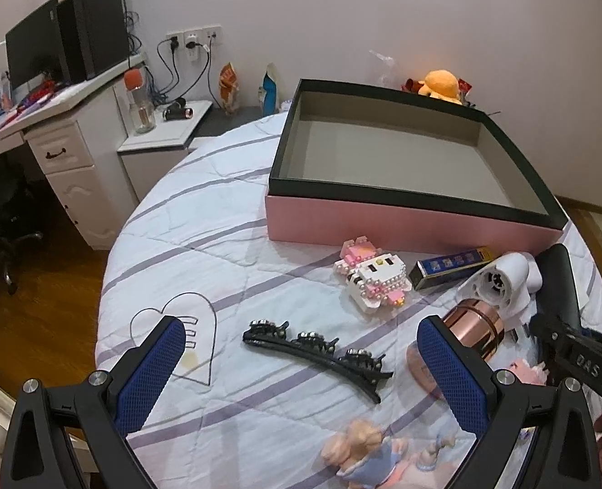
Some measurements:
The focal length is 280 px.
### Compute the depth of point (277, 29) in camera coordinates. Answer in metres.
About 0.867 metres.

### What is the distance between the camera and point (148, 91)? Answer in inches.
Looks like 38.9 inches.

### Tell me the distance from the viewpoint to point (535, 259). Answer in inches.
It's 8.4 inches away.

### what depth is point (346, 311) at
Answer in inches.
Looks like 7.3 inches.

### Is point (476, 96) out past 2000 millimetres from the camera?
No.

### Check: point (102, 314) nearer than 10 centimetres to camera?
No.

